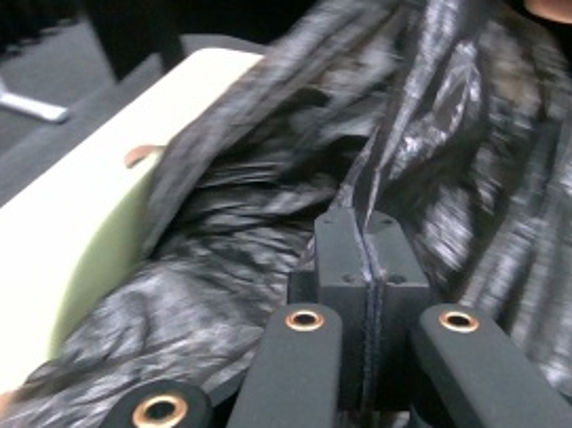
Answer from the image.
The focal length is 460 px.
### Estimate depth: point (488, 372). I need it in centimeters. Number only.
5.9

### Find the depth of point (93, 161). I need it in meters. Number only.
0.523

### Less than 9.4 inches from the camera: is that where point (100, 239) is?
yes

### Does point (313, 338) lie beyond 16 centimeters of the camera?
no

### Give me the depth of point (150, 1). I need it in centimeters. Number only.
156.1

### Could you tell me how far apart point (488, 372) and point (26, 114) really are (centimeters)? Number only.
215.7

